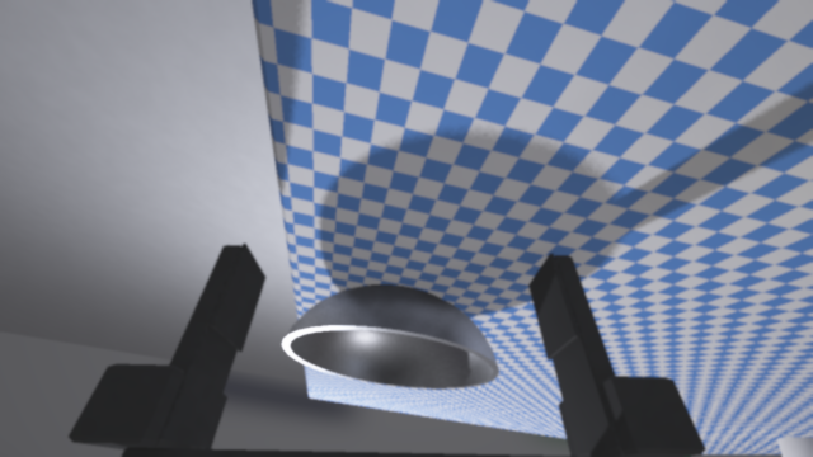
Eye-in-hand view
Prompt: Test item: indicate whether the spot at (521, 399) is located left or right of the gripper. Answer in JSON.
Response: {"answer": "right"}

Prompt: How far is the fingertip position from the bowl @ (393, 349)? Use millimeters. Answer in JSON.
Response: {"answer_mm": 102}

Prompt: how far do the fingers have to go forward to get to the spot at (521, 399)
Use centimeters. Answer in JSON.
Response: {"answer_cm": 1}

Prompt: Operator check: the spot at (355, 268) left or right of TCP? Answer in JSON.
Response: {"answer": "left"}

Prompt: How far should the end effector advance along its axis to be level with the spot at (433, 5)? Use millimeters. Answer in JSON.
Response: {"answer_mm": 6}

